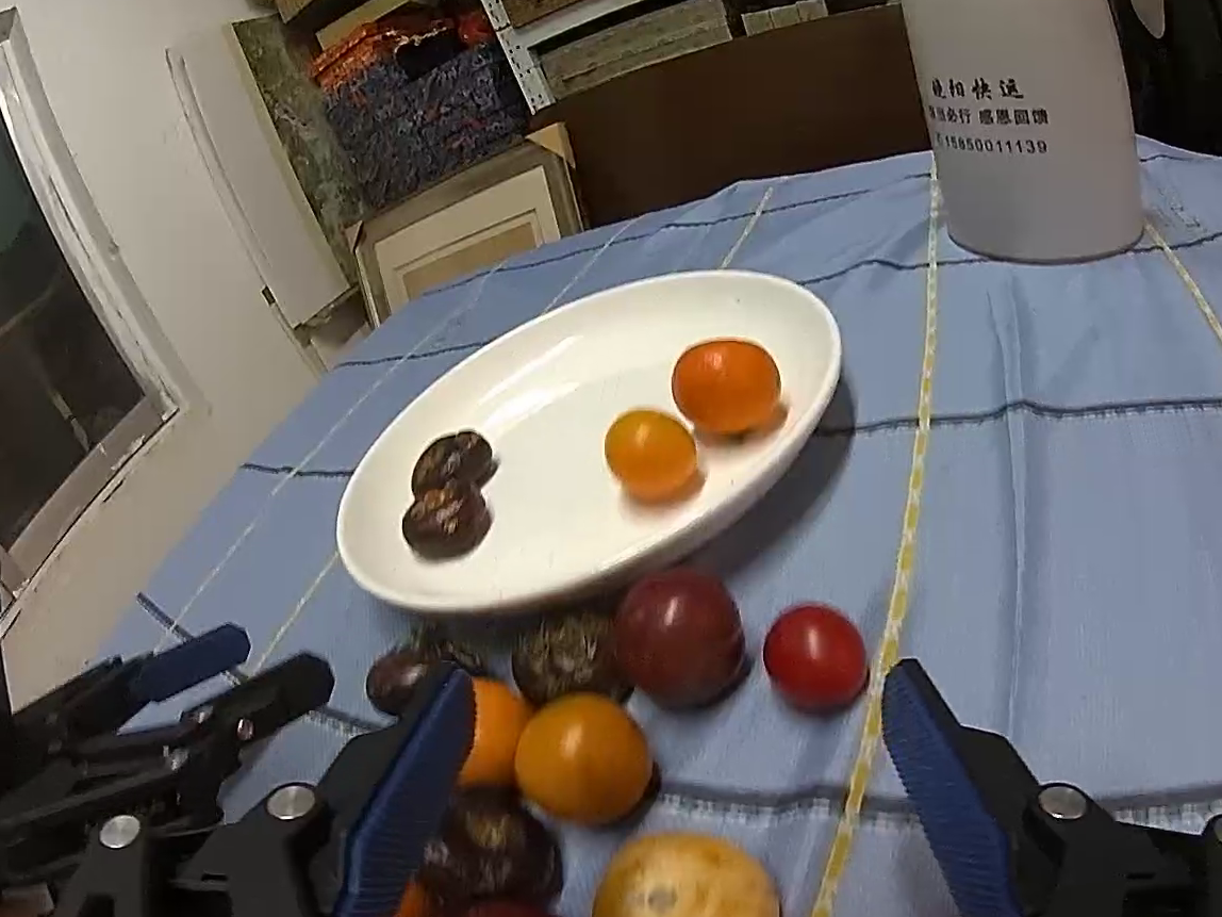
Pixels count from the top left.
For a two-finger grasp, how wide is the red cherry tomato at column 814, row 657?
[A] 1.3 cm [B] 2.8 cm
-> B
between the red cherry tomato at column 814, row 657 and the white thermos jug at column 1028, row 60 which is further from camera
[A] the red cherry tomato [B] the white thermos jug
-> B
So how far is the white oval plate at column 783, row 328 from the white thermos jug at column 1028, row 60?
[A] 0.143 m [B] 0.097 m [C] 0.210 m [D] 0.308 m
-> C
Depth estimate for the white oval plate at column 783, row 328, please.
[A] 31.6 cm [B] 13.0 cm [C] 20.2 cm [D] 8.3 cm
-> A
